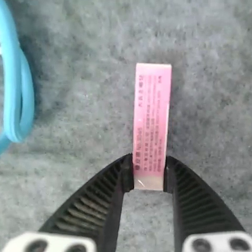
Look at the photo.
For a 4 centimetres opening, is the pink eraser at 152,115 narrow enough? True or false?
true
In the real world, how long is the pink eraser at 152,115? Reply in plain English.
It measures roughly 6 centimetres.
